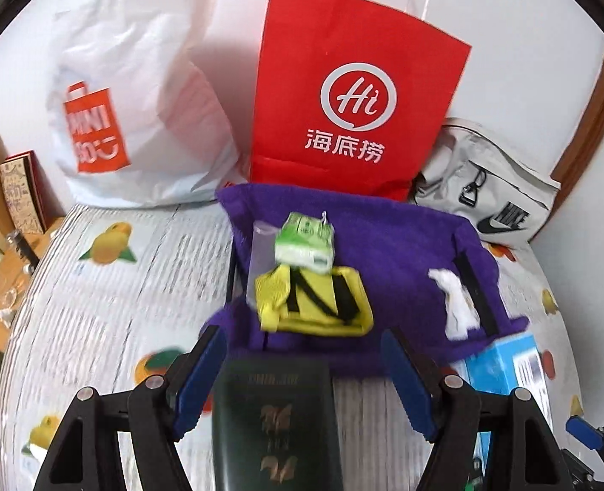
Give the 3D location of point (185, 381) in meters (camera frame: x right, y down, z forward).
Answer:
(-0.038, 0.044, 0.071)

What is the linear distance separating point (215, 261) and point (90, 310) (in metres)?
0.15

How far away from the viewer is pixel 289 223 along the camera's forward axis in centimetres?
25.4

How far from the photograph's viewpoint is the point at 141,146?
202 mm

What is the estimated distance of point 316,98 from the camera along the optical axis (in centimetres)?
25.6

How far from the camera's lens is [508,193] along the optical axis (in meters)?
0.32

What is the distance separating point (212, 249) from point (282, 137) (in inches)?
6.13

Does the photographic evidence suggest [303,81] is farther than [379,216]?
No

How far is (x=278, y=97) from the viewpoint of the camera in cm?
25.8

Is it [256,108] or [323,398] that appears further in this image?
[256,108]

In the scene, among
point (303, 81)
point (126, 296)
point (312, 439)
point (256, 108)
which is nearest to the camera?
point (312, 439)

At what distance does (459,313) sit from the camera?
0.26 m

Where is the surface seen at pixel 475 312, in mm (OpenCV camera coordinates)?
(224, 83, 275)

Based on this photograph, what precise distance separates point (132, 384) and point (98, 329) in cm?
6.7

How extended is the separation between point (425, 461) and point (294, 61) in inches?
16.47

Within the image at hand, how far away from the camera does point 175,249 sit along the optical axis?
265 mm

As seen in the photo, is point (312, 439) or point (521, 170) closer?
point (312, 439)

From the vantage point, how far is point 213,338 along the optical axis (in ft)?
0.33

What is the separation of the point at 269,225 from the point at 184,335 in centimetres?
14.8

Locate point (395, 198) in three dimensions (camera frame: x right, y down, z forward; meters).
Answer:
(0.134, -0.069, 0.357)

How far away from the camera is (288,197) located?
0.31 meters

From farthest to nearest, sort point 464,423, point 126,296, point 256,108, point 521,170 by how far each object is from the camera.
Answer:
point 521,170 > point 256,108 > point 126,296 > point 464,423

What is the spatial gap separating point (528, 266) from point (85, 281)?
735mm
